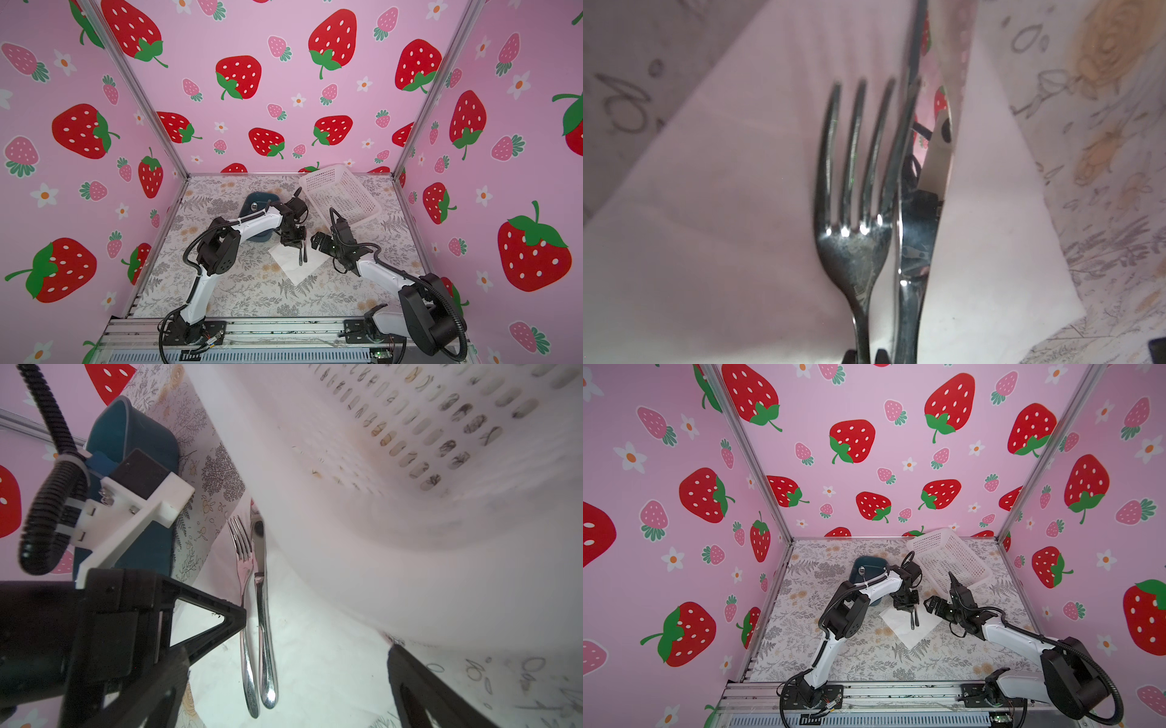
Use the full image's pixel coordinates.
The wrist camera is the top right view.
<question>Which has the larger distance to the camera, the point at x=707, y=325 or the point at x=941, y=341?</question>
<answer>the point at x=941, y=341</answer>
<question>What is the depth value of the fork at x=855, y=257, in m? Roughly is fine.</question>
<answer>0.08 m</answer>
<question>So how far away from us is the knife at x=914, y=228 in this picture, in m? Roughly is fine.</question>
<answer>0.08 m</answer>
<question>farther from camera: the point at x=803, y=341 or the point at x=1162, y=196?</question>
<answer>the point at x=1162, y=196</answer>
